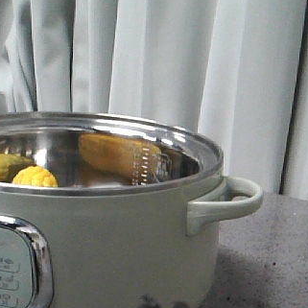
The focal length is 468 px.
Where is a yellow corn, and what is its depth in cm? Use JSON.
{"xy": [35, 176], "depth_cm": 40.9}
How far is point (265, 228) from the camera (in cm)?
58.0
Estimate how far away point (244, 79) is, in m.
0.683
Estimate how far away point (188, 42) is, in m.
0.740
